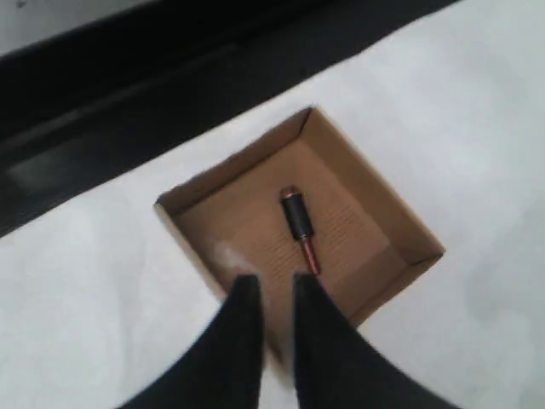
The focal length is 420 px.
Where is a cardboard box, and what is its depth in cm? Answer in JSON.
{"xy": [375, 201], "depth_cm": 37.3}
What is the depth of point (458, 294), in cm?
37.7
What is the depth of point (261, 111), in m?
0.416
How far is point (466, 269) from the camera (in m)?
0.387
